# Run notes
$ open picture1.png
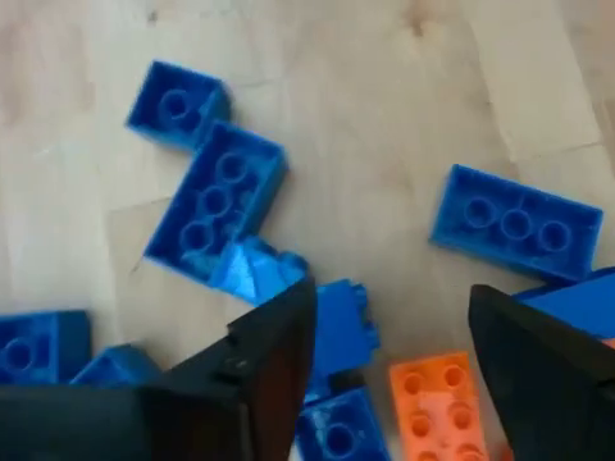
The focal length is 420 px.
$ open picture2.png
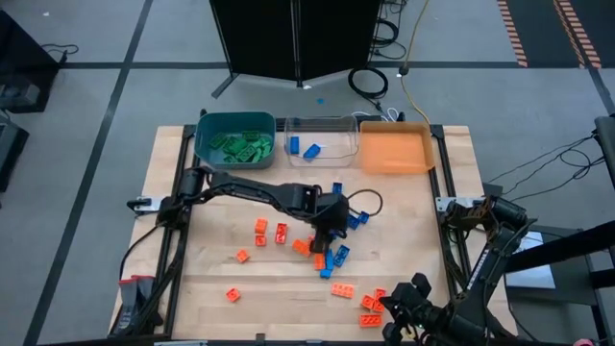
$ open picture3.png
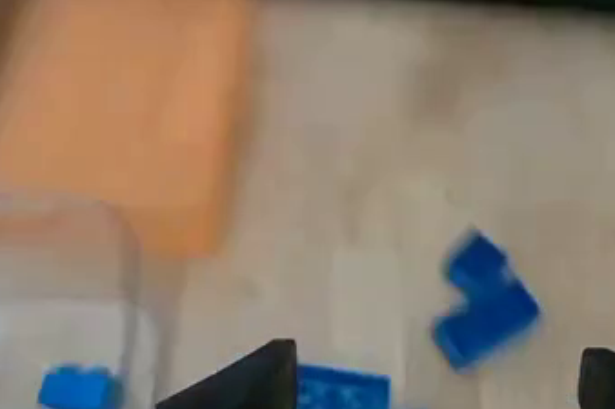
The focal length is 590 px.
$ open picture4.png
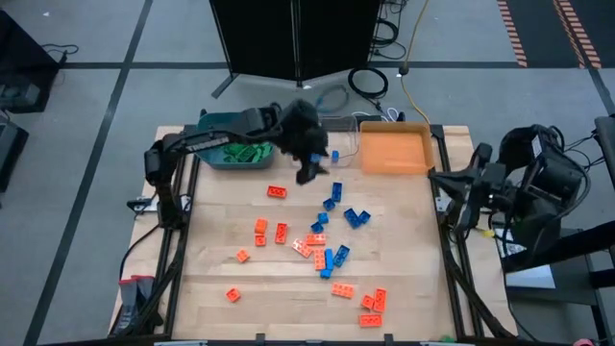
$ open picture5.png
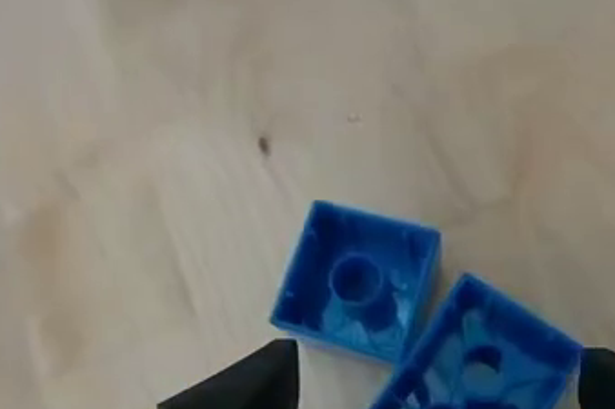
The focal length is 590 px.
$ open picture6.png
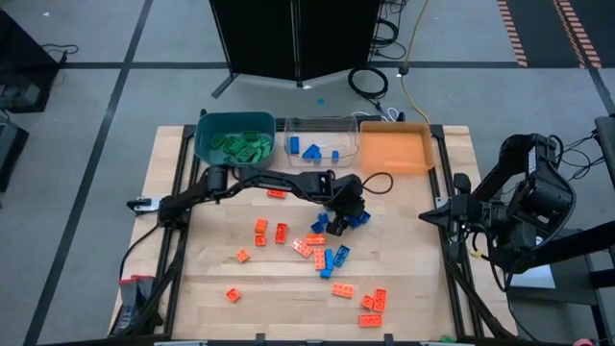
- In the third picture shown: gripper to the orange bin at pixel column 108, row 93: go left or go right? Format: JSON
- {"value": "left"}
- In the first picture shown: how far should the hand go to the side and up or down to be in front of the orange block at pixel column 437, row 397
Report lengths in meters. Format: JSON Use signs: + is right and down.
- {"right_m": 0.019, "down_m": 0.057}
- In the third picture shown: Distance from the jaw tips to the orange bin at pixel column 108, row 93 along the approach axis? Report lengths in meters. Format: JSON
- {"value_m": 0.337}
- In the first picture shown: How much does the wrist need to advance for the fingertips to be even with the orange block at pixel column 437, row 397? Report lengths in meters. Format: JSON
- {"value_m": 0.030}
